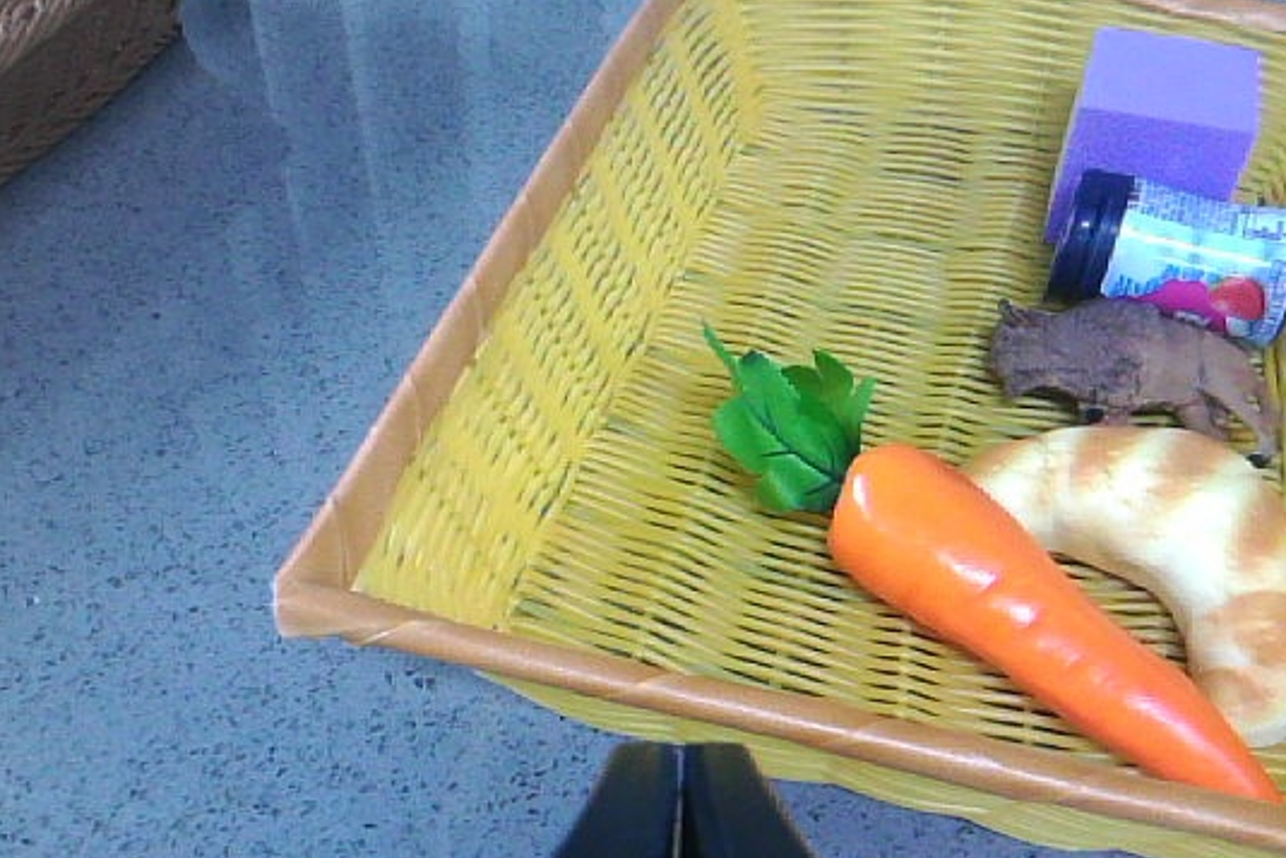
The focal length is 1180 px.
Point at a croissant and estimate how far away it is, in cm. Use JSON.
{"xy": [1193, 556], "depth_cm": 31.8}
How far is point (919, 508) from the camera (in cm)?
31.5
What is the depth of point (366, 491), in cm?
26.6
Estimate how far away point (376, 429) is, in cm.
27.6
